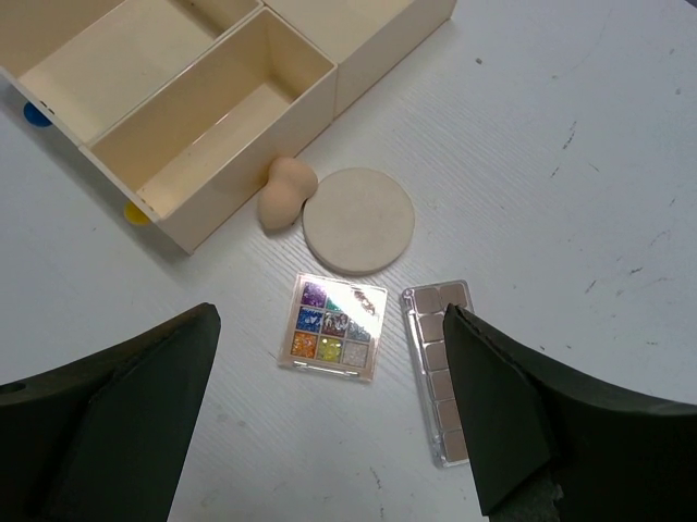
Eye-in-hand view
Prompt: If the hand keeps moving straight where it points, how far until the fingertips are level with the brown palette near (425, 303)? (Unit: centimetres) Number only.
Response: 10.4

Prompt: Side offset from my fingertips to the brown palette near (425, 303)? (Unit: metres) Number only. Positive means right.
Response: 0.064

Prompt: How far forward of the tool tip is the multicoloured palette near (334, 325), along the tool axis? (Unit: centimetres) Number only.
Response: 8.8

